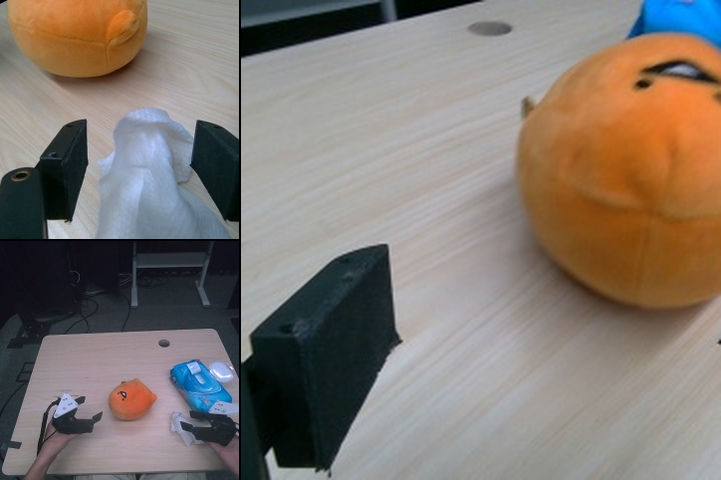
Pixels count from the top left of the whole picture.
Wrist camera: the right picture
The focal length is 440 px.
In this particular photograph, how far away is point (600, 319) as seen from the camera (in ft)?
0.650

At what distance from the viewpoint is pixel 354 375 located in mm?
80

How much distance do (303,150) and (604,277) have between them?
232mm

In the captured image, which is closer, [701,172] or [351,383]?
[351,383]

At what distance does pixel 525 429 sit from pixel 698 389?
2.88 inches

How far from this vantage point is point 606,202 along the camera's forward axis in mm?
155

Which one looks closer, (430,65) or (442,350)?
(442,350)

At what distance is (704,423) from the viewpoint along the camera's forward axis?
6.34 inches

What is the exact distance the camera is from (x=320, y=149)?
1.020 feet

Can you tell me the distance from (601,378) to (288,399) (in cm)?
13.9

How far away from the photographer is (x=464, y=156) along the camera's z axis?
29.7 cm

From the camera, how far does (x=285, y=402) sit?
6.7 cm

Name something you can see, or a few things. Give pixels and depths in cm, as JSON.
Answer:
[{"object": "plush", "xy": [661, 166], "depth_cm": 14.3}]

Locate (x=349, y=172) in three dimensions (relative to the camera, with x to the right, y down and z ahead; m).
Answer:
(-0.084, -0.043, 0.289)

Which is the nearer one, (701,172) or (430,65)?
(701,172)

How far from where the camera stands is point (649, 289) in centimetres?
16.6

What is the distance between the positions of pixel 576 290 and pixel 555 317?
1.9cm

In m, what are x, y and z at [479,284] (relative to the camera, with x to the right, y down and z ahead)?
(0.000, 0.022, 0.216)
